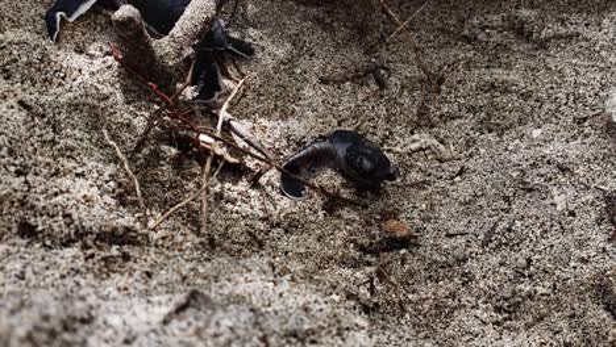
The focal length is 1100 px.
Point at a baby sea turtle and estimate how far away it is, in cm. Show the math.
Location: (340, 159)
Edge pixels: (283, 167), (387, 158)
Size in the image = sqrt((387 - 283)**2 + (167 - 158)**2) = 104 px
Real size ~ 3.9 cm
Depth = focal length * real size / size in the image = 1100 * 3.9 / 104 = 41.2 cm
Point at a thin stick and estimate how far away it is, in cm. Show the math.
Location: (221, 138)
Edge pixels: (113, 57), (363, 207)
Size in the image = sqrt((363 - 113)**2 + (207 - 57)**2) = 292 px
Real size ~ 10.7 cm
Depth = focal length * real size / size in the image = 1100 * 10.7 / 292 = 40.3 cm
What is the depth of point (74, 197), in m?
0.363
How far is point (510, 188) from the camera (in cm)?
41.9
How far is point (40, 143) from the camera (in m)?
0.375
